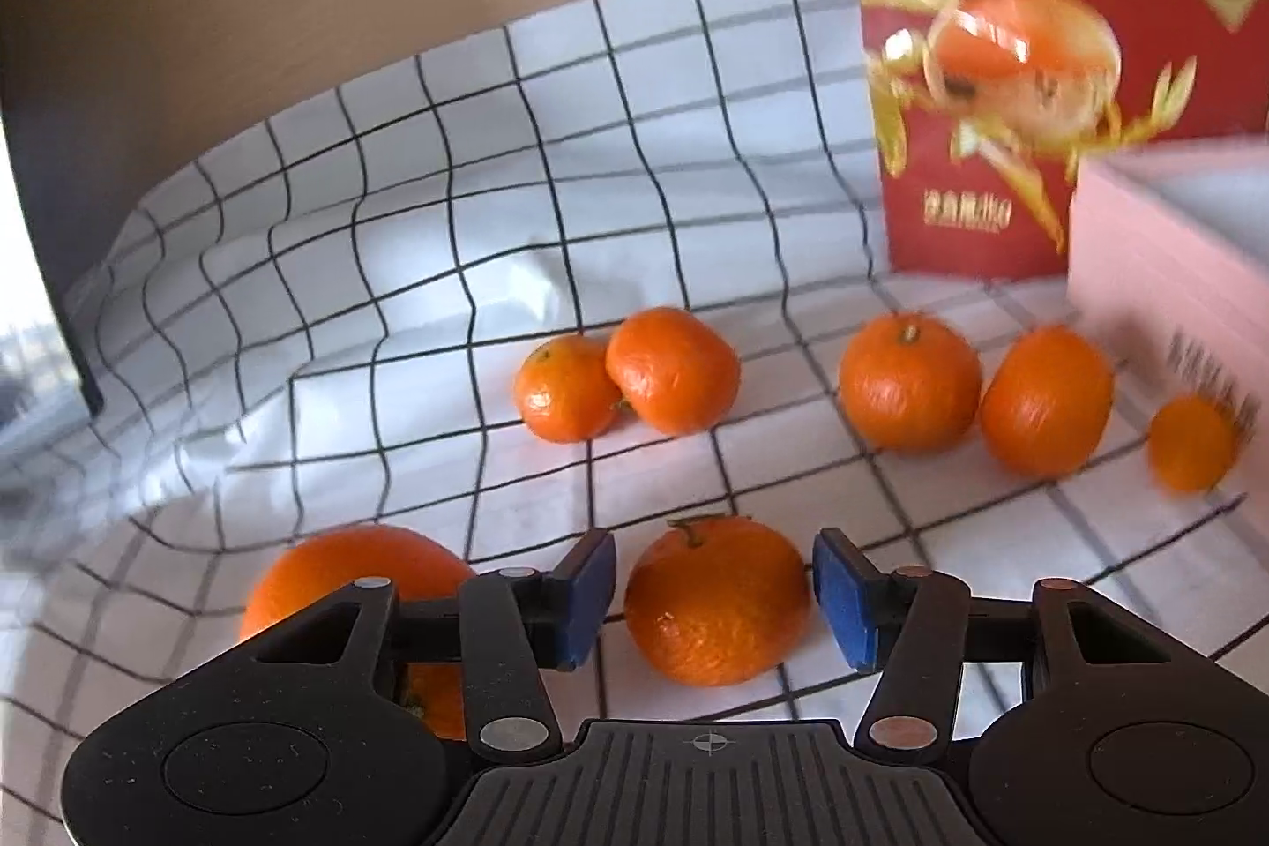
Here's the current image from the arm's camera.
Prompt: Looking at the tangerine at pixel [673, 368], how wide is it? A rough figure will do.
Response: about 48 millimetres

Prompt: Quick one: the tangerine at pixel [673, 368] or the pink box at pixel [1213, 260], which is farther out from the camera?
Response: the tangerine

